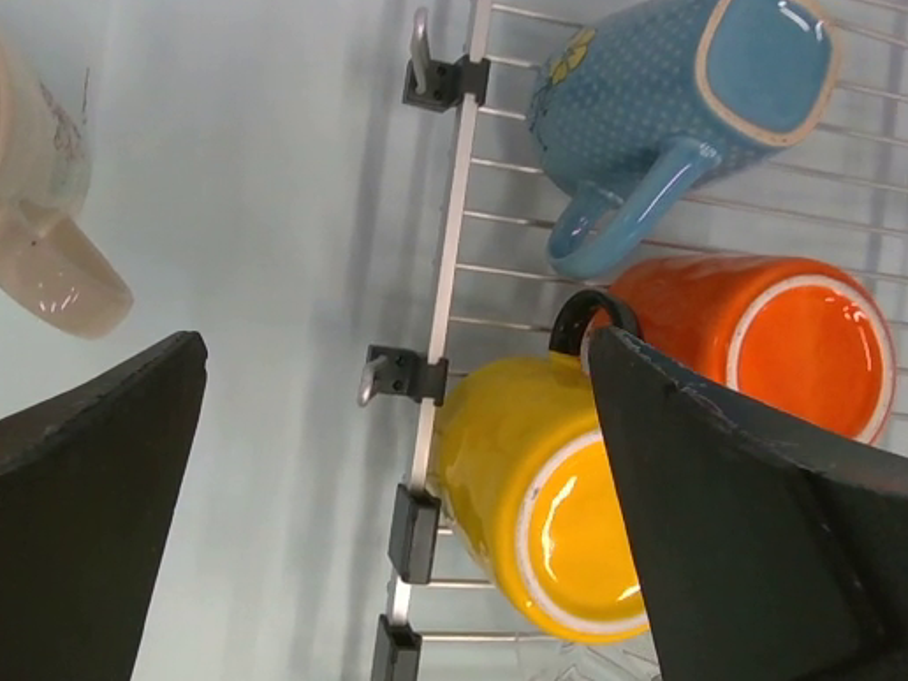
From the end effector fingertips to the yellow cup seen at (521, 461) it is 0.095 m.
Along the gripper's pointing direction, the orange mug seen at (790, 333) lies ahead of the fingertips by 0.055 m.
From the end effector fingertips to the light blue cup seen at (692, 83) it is 0.138 m.
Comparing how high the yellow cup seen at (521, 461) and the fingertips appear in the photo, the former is lower.
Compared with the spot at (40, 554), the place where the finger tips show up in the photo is higher.
